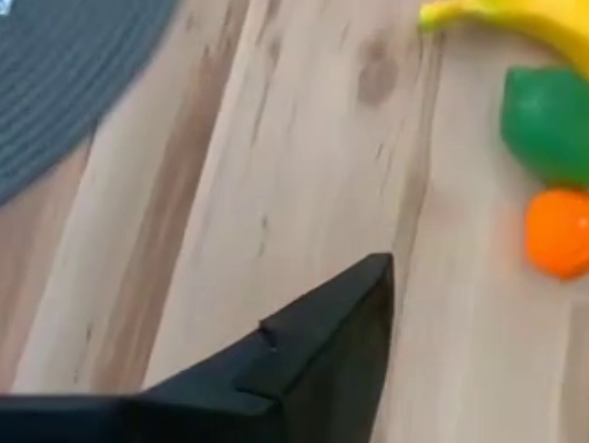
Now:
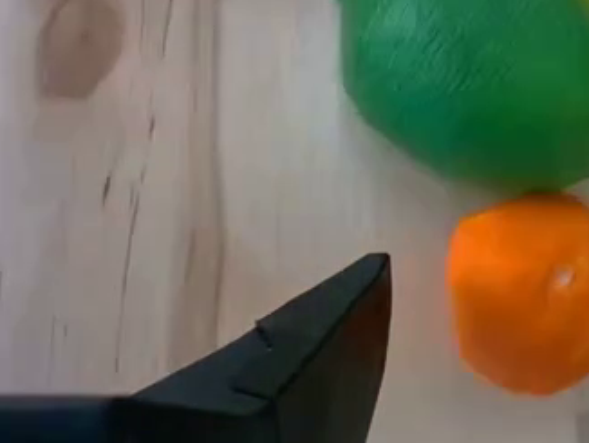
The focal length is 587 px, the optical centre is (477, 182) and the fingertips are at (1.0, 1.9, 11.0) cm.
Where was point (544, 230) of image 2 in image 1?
[579, 200]
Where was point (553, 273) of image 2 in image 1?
[577, 222]
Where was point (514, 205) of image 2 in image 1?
[563, 191]
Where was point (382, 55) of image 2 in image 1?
[521, 115]
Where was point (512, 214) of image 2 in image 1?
[562, 194]
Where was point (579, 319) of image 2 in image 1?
[584, 244]
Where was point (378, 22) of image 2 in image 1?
[523, 102]
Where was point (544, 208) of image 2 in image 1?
[577, 194]
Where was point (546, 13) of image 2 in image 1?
out of view
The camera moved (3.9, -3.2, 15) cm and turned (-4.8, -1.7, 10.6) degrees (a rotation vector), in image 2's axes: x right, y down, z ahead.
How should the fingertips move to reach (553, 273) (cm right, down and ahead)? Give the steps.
Same point in image 1: (577, 222)
Lens distortion: small
Without the rotation = (577, 222) rotated by (4.8, 1.7, -10.6) degrees = (596, 152)
Disparity in y = 152 − 273 = -121 px
Pixels from centre = 152 − 182 = -30 px
Depth = (focal length × move down − pixels from centre × move ahead) / disparity = (587 × (-3.2) − (-30) × 15) / (-121) = (-1878.4 − (-450)) / (-121) = -1428.4 / (-121) = 11.8 cm
Right of the camera = (x − centre x) × depth / focal length = (553 − 477) × 11.8 / 587 = 1.5 cm
Down from the camera = (y − centre y) × depth / focal length = (273 − 182) × 11.8 / 587 = 1.8 cm
Offset = (right, down, depth) − fingertips = (1.5, 1.8, 11.8) − (1.0, 1.9, 11.0) = (0.5, -0.1, 0.8) cm
Between the fingers? maybe
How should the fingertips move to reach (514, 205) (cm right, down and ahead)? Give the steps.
Same point in image 1: (563, 191)
Lens distortion: small
Without the rotation = (563, 191) rotated by (4.8, 1.7, -10.6) degrees = (577, 124)
Disparity in y = 124 − 205 = -81 px
Pixels from centre = 124 − 182 = -58 px
Depth = (focal length × move down − pixels from centre × move ahead) / disparity = (587 × (-3.2) − (-58) × 15) / (-81) = (-1878.4 − (-870)) / (-81) = -1008.4 / (-81) = 12.4 cm
Right of the camera = (x − centre x) × depth / focal length = (514 − 477) × 12.4 / 587 = 0.8 cm
Down from the camera = (y − centre y) × depth / focal length = (205 − 182) × 12.4 / 587 = 0.5 cm
Offset = (right, down, depth) − fingertips = (0.8, 0.5, 12.4) − (1.0, 1.9, 11.0) = (-0.2, -1.4, 1.4) cm
Between the fingers? no
